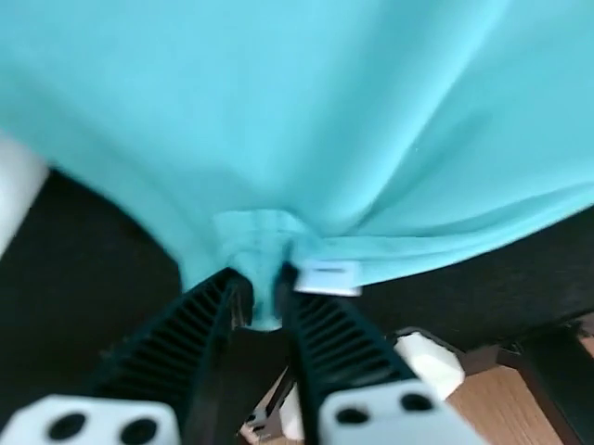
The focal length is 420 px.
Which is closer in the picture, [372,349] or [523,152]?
[372,349]

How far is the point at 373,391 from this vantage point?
0.078m

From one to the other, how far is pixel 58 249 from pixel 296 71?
3.78 inches

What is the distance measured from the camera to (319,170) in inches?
5.11

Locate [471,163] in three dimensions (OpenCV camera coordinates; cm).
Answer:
(5.9, -1.7, 13.5)

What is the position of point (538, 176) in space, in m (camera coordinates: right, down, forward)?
(0.080, -0.013, 0.135)

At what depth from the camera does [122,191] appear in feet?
0.416

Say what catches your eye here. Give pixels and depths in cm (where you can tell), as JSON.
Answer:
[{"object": "small white label", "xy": [329, 276]}, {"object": "teal shirt", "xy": [297, 121], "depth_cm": 12.2}]

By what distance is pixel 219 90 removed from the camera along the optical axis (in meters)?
0.115

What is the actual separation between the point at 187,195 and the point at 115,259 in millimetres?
38

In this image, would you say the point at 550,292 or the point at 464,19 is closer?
the point at 464,19

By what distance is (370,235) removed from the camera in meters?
0.143

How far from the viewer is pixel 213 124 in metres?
0.120

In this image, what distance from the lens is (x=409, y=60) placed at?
0.113 m

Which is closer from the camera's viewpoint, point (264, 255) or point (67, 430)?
point (67, 430)

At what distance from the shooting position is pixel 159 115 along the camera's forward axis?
0.385 feet

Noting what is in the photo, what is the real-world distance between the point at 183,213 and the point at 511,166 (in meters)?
0.105

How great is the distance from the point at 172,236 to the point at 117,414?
72 mm
